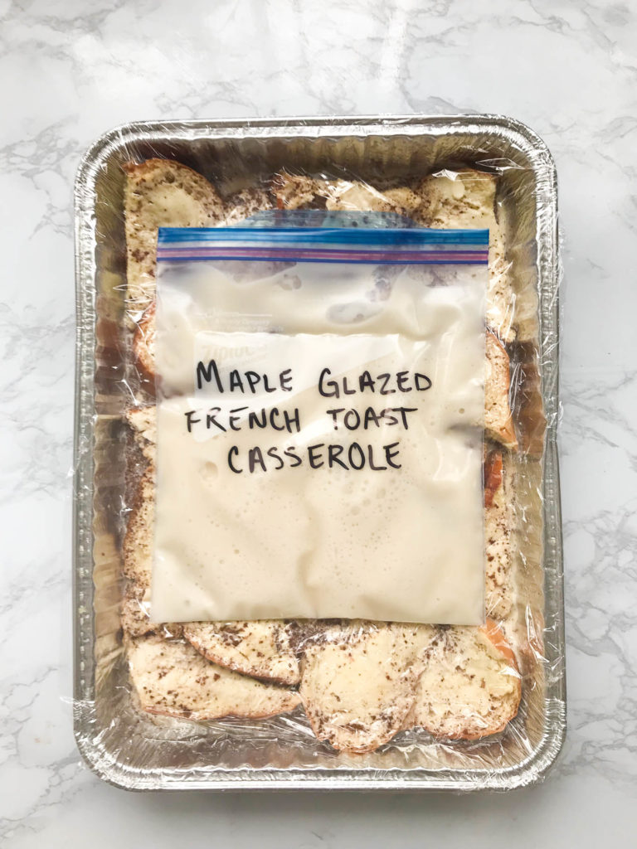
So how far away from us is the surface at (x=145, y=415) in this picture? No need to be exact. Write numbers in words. Thirty-six centimetres.
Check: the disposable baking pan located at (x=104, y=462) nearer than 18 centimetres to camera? No.
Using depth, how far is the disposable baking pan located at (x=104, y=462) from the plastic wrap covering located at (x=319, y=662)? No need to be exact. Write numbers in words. Fifteen centimetres.
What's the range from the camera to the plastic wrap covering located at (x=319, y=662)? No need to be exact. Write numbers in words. Thirty-five centimetres.
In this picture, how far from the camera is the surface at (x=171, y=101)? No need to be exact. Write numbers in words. Thirty-nine centimetres.
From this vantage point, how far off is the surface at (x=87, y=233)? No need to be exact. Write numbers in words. Thirty-four centimetres.
